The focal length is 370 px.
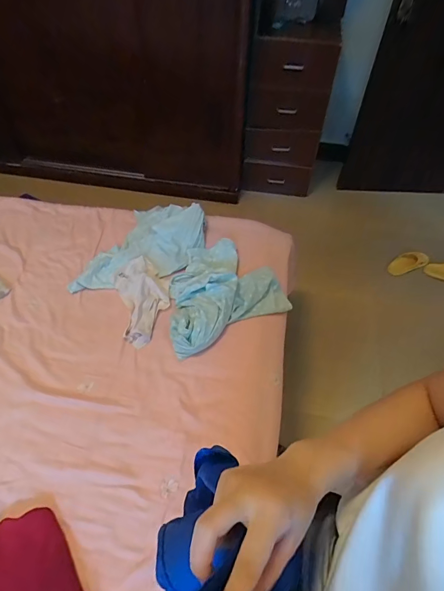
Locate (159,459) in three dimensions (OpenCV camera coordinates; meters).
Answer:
(-0.136, 0.356, 0.796)

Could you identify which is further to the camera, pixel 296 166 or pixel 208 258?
pixel 296 166

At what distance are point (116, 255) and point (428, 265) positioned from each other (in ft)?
4.85

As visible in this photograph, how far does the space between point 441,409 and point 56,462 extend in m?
0.75

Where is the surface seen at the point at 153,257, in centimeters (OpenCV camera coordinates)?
(-21.9, -12.1, 117.2)

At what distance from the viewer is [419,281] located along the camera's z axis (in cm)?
179.0

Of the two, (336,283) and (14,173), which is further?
(14,173)

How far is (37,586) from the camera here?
64.3 cm

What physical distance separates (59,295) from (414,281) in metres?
1.59

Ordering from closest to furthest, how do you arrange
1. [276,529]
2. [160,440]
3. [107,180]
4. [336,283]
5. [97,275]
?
1. [276,529]
2. [160,440]
3. [97,275]
4. [336,283]
5. [107,180]

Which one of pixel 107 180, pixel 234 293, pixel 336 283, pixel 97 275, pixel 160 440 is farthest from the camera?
pixel 107 180

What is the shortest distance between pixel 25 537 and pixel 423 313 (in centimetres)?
179.8

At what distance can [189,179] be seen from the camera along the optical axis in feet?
6.67

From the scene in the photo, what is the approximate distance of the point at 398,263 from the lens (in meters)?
1.83

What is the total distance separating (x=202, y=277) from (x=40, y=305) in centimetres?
47.1

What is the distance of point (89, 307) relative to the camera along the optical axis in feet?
3.43

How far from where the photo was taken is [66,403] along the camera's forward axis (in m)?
0.87

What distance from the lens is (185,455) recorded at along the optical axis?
31.56 inches

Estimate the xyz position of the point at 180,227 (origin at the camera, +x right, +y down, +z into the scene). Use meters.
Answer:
(-0.128, -0.208, 1.127)

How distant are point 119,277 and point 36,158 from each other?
1421mm

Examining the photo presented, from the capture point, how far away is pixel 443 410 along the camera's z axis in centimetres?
36.6

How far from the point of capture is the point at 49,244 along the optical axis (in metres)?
1.16
